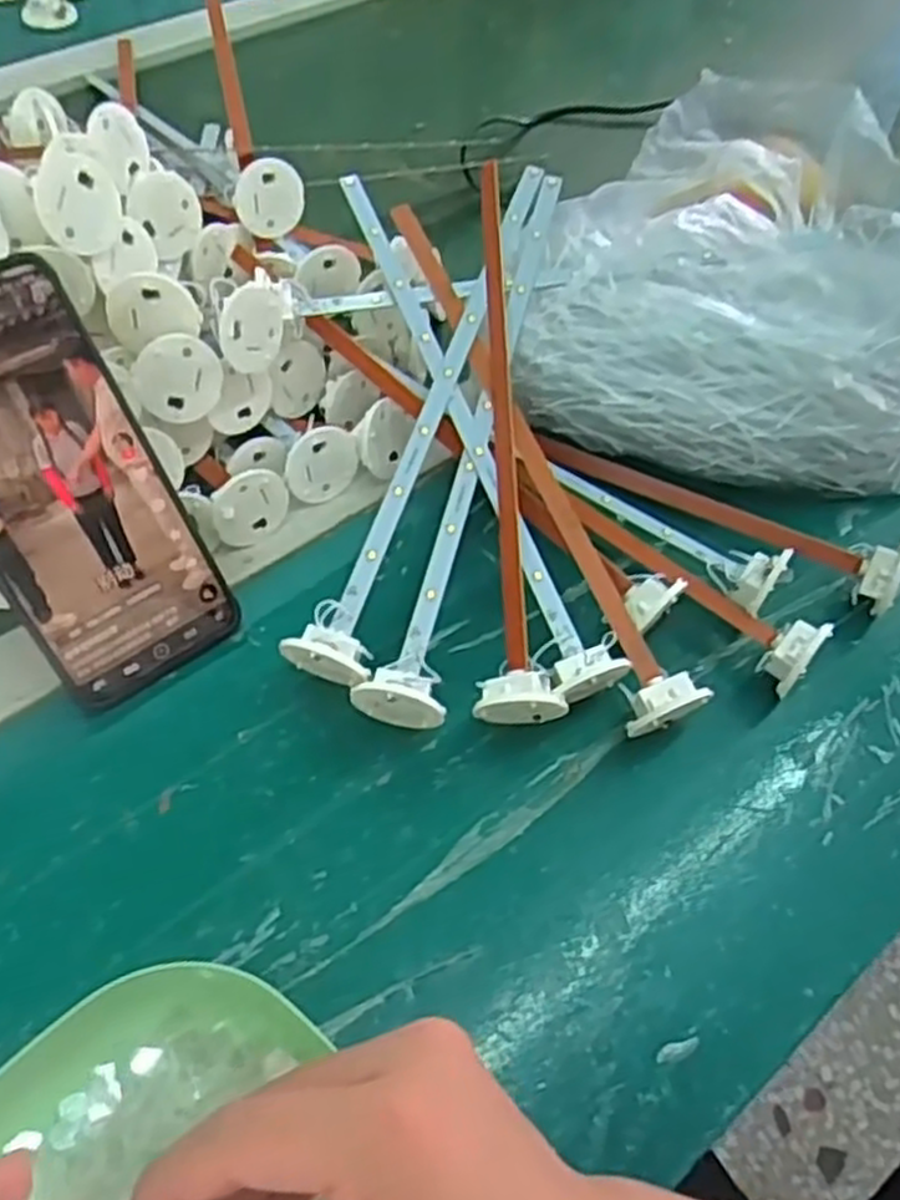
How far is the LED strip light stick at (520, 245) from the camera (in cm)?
42.2
